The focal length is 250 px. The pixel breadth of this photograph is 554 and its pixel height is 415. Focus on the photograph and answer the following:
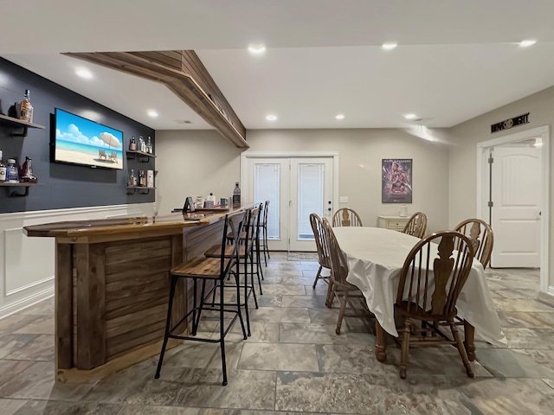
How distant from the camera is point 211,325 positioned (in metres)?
2.27

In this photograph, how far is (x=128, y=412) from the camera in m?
1.38

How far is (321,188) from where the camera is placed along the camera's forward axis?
5.04 m

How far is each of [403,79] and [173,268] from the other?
121 inches

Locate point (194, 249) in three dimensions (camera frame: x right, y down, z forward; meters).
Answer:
(-0.73, 0.37, 2.20)

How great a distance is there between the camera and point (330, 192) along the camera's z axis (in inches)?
197

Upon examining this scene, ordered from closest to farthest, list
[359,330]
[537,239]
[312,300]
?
[359,330], [312,300], [537,239]

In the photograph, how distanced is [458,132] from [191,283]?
521cm

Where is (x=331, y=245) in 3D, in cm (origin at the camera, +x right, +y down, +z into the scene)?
(50, 35, 227)

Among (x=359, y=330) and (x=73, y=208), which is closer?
(x=359, y=330)

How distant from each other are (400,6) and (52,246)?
392cm

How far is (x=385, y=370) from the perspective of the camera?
1717mm

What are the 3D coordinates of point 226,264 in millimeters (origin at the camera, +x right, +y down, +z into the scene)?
(-410, 459, 2016)

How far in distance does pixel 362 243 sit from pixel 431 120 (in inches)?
130

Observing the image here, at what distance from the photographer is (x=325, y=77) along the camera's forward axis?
2801 mm

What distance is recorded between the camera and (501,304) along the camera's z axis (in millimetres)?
2779

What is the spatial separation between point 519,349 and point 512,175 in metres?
3.22

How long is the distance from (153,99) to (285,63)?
197cm

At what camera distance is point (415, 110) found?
388 centimetres

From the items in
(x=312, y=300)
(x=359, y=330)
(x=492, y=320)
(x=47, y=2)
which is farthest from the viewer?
(x=312, y=300)

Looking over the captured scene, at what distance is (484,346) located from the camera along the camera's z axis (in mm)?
2004

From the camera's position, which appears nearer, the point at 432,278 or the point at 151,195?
the point at 432,278

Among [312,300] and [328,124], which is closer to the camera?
[312,300]
